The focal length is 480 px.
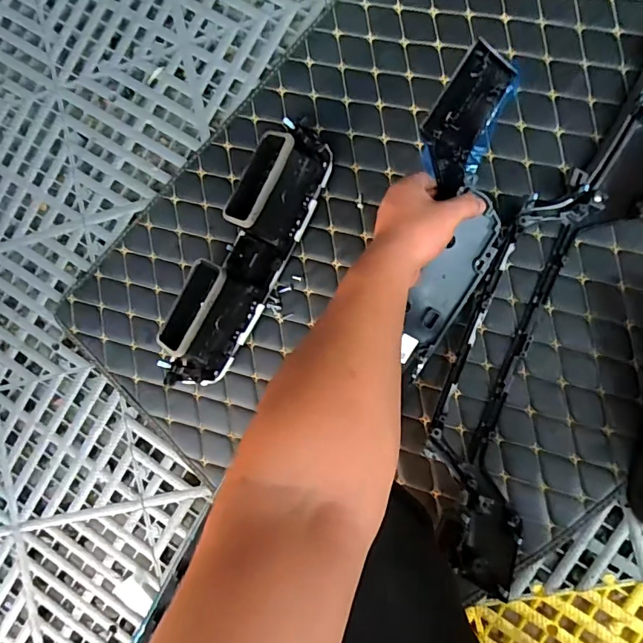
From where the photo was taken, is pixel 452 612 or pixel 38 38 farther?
pixel 38 38

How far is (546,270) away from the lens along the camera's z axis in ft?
1.884

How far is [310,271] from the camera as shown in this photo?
0.625m

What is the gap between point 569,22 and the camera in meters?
0.586

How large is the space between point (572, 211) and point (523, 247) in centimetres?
6.5

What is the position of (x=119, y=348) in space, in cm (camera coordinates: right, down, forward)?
(-27.7, 3.7, 65.6)

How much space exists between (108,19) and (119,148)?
0.188m

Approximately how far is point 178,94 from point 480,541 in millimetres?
692

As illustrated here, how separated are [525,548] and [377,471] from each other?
384 millimetres

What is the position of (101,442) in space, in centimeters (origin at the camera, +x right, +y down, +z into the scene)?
(-31.3, 17.2, 67.9)

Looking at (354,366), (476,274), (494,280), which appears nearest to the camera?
(354,366)

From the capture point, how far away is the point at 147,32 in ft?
2.251

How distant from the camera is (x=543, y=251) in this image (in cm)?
57.9

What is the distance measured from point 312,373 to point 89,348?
0.472 m

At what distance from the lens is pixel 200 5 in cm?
67.2

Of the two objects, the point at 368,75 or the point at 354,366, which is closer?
the point at 354,366

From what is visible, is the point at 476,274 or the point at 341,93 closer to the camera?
the point at 476,274

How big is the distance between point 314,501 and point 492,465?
0.376m

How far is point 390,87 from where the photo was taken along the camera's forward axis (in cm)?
61.6

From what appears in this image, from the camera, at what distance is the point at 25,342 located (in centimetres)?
70.1

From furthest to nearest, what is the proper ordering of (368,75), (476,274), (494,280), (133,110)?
1. (133,110)
2. (368,75)
3. (494,280)
4. (476,274)

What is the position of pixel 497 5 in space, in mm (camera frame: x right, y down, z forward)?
(216, -387, 598)

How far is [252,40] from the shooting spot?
663 mm
